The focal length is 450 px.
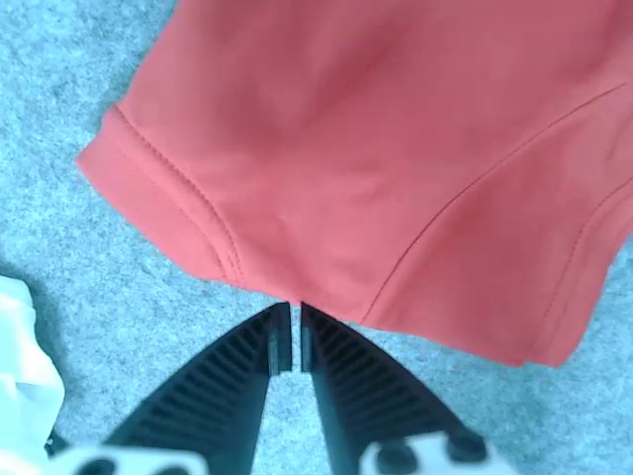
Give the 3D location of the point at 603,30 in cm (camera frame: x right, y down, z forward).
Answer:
(9.9, -7.1, 15.2)

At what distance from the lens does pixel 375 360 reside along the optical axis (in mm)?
103

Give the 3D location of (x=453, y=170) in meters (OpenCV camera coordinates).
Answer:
(0.052, -0.026, 0.167)

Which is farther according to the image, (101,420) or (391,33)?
(101,420)

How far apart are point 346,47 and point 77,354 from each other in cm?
18.3

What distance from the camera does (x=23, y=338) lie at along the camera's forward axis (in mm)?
185

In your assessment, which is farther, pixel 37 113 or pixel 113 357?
pixel 113 357

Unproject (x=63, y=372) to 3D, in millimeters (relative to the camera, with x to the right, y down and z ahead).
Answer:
(-121, 65, 217)

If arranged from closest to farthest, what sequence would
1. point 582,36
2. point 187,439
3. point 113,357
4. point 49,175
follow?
point 187,439 < point 582,36 < point 49,175 < point 113,357

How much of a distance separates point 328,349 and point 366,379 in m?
0.01

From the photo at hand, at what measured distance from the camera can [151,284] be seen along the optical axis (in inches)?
7.87

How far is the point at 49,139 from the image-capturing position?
17.6 centimetres

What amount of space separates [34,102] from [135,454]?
0.501 feet

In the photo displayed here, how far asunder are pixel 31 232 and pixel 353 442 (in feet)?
0.57

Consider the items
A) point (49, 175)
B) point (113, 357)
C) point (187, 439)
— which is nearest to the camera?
point (187, 439)

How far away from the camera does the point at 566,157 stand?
6.50 inches

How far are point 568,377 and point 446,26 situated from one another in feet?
0.58

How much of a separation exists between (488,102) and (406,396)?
4.53 inches

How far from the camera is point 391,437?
0.08 metres

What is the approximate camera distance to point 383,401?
90mm

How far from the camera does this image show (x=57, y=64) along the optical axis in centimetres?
16.6

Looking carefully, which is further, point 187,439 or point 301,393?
point 301,393

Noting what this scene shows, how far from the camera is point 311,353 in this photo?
11.6cm
